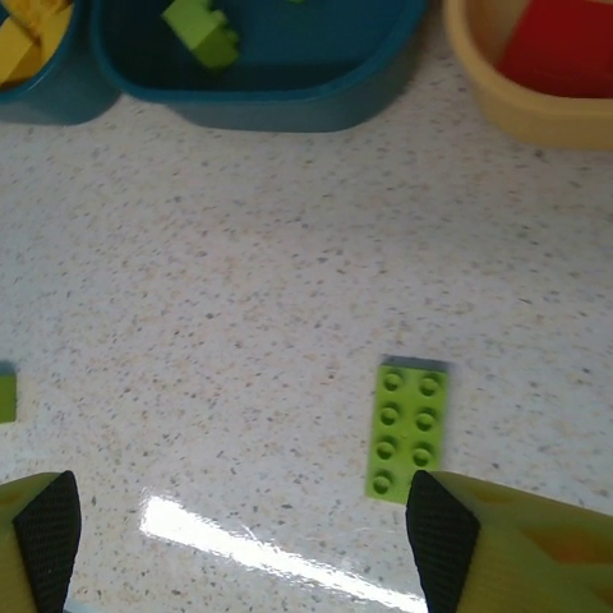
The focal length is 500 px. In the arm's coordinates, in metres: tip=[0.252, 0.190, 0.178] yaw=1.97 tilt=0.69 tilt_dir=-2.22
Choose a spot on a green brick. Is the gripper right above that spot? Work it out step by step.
Green brick: at (410, 386)
Where the gripper would land: (369, 420)
Offset right in the image ≈ 0.020 m
Offset up in the image ≈ 0.016 m
Image right, in the arm's axes = (cos(yaw), sin(yaw)) = (cos(1.97), sin(1.97)) = (-0.389, 0.921)
Image up, in the arm's axes = (-sin(yaw), cos(yaw)) = (-0.921, -0.389)
Move = offset right · image right + offset up · image up = 0.020 · (-0.389, 0.921) + 0.016 · (-0.921, -0.389) = (-0.023, 0.012) m
Target = tip + move = (0.252, 0.190) + (-0.023, 0.012) = (0.229, 0.202) m
Length of the move = √((-0.023)² + 0.012²) = 0.026 m
Lined up (within 0.02 m)? 0.026 ≥ 0.02, so no
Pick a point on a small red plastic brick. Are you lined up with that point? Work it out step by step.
Small red plastic brick: at (572, 47)
Where the gripper would land: (369, 420)
Offset right in the image ≈ 0.091 m
Offset up in the image ≈ 0.151 m
Image right, in the arm's axes = (cos(yaw), sin(yaw)) = (cos(1.97), sin(1.97)) = (-0.389, 0.921)
Image up, in the arm's axes = (-sin(yaw), cos(yaw)) = (-0.921, -0.389)
Move = offset right · image right + offset up · image up = 0.091 · (-0.389, 0.921) + 0.151 · (-0.921, -0.389) = (-0.174, 0.025) m
Target = tip + move = (0.252, 0.190) + (-0.174, 0.025) = (0.078, 0.215) m
Length of the move = √((-0.174)² + 0.025²) = 0.176 m
Lined up (within 0.02 m)? 0.176 ≥ 0.02, so no
